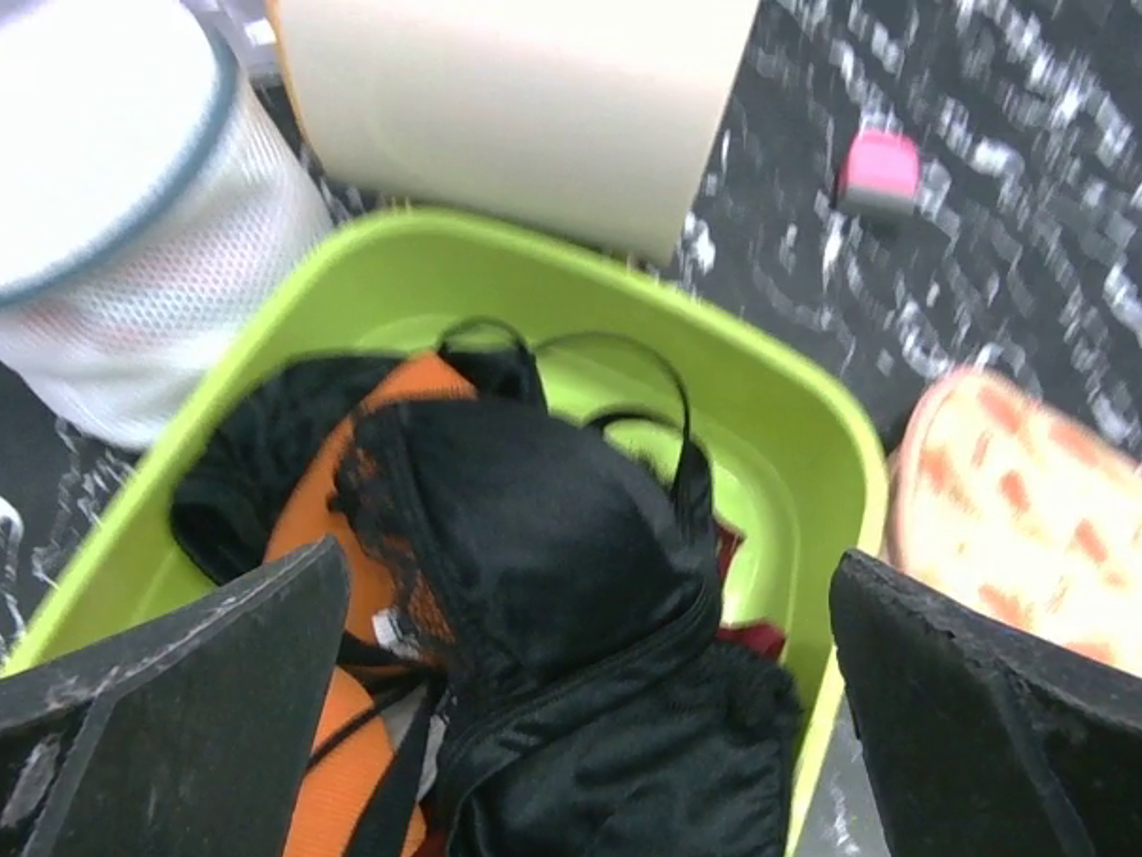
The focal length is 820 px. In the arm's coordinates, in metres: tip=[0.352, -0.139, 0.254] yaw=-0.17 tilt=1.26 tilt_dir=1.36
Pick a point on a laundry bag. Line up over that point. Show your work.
Laundry bag: at (106, 208)
Where the gripper would land: (545, 661)
Offset right in the image ≈ -0.167 m
Offset up in the image ≈ 0.161 m
Image right, in the arm's axes = (cos(yaw), sin(yaw)) = (cos(-0.17), sin(-0.17)) = (0.986, -0.169)
Image up, in the arm's axes = (-sin(yaw), cos(yaw)) = (0.169, 0.986)
Move = offset right × image right + offset up × image up = -0.167 × (0.986, -0.169) + 0.161 × (0.169, 0.986) = (-0.137, 0.187) m
Target = tip + move = (0.352, -0.139) + (-0.137, 0.187) = (0.215, 0.048) m
Distance to move = √((-0.137)² + 0.187²) = 0.232 m
Already lined up (within 0.02 m)? 0.232 ≥ 0.02, so no
